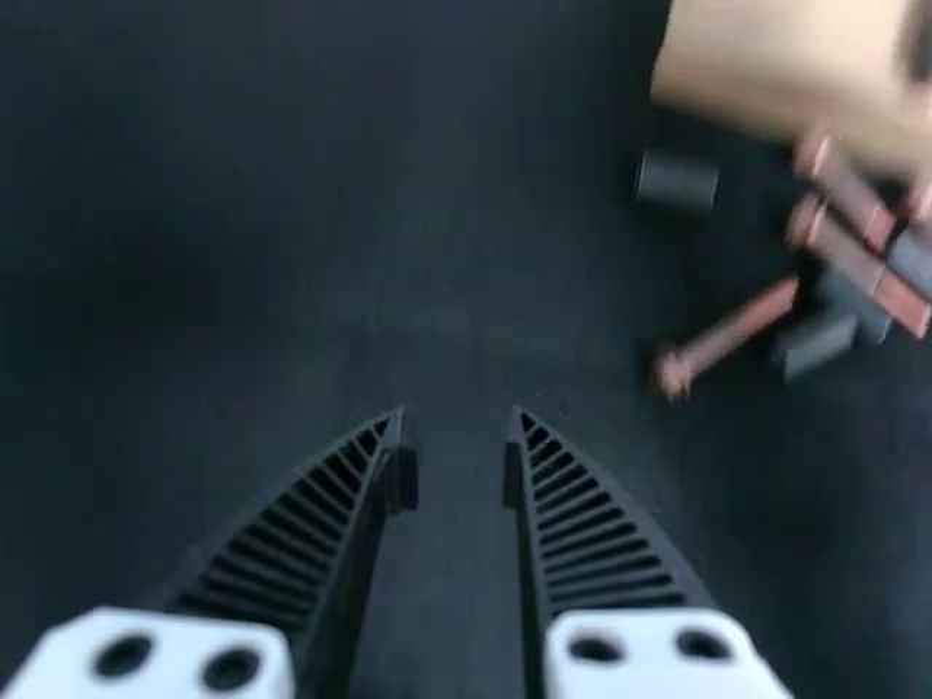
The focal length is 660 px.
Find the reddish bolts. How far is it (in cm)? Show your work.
Pixel: (728, 332)
Edge pixels: (654, 383), (794, 300)
Size in the image = sqrt((794 - 654)^2 + (383 - 300)^2) = 163 px
Physical size: about 7.3 cm
Distance from the camera = focal length * physical size / size in the image = 660 * 7.3 / 163 = 29.6 cm
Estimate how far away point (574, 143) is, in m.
0.322
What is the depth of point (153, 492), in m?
0.287
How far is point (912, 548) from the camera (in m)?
0.272
